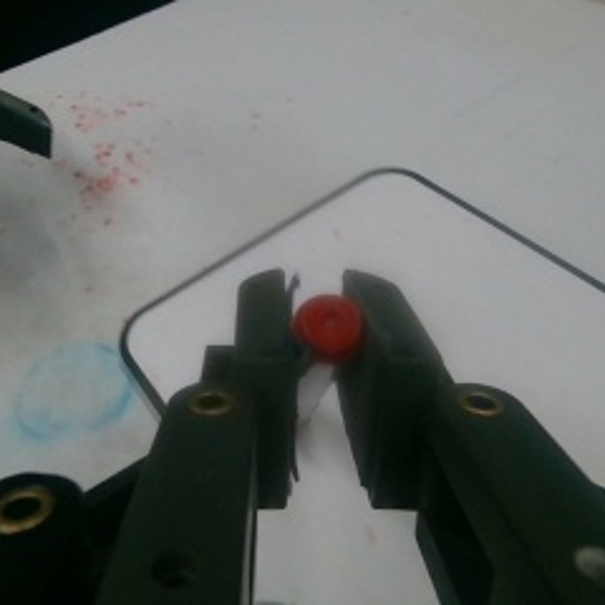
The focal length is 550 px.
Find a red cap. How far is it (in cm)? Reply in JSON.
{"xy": [326, 321], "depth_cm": 9.0}
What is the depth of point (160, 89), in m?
0.358
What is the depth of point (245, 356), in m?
0.080
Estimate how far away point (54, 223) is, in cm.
28.5
